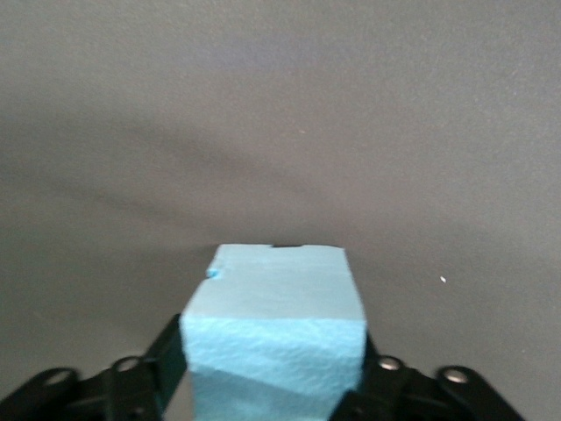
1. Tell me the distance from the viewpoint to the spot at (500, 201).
~16.0 cm.
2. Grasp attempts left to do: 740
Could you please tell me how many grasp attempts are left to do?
There are 740 grasp attempts left to do.
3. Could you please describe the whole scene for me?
A light blue block with small notches along its far edge sits between the black fingers of a gripper. Behind it is a plain grey surface with soft shadows and a few tiny white specks.
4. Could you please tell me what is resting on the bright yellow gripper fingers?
The gripper fingers are black, not yellow.
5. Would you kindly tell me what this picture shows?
It shows a light blue block between two black gripper fingers, against a plain grey surface.
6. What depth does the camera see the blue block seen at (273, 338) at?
~10.9 cm.
